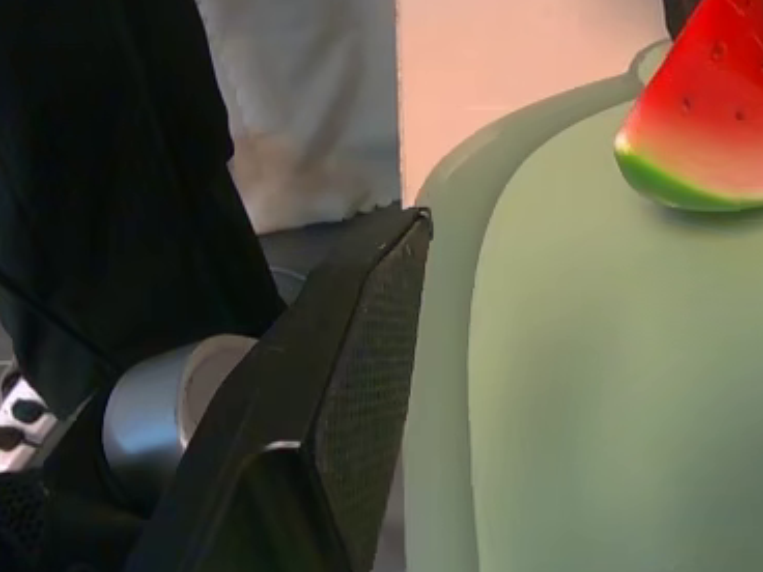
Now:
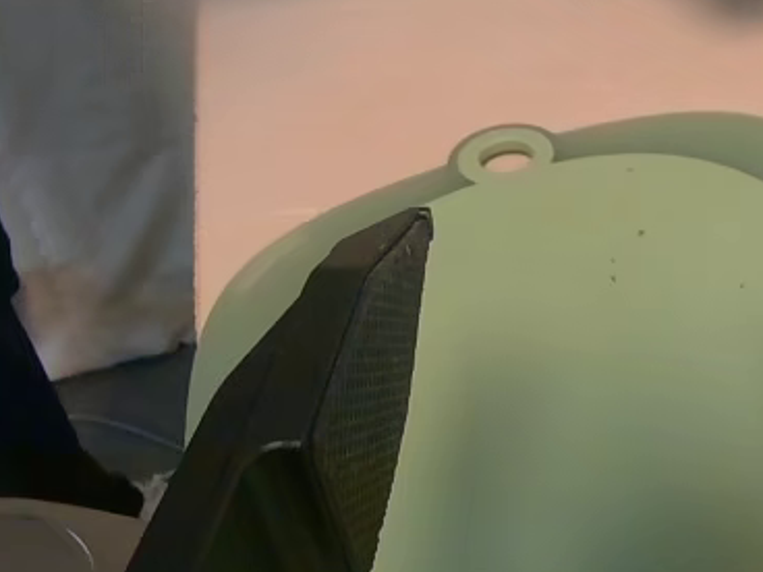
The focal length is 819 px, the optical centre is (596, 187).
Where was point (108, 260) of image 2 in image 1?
[300, 132]
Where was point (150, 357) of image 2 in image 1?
[332, 222]
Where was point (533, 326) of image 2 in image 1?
[707, 232]
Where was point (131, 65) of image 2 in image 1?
out of view
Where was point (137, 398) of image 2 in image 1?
[322, 258]
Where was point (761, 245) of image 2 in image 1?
out of view
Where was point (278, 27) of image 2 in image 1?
out of view
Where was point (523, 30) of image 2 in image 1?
out of view
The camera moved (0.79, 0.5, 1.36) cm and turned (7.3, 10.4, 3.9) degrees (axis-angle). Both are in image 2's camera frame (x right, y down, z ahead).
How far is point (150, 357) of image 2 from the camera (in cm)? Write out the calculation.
Same point in image 1: (332, 222)
Lens distortion: small
Corrected for the turn = (332, 222) rotated by (-7.3, -10.4, -3.9) degrees = (157, 360)
Disparity in x = 157 - 150 = 7 px, too small to triangulate
Estimated depth ≈ 112.4 cm
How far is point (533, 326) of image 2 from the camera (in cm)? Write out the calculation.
Same point in image 1: (707, 232)
Lens distortion: small
Corrected for the turn = (707, 232) rotated by (-7.3, -10.4, -3.9) degrees = (564, 335)
Disparity in x = 564 - 533 = 31 px
Pixels from centre = 564 - 596 = -32 px
Depth = (focal length × move right - pixels from centre × move ahead) / disparity = (819 × 0.79 - (-32) × 1.36) / 31 = (647.01 - (-43.52)) / 31 = 690.53 / 31 = 22.3 cm
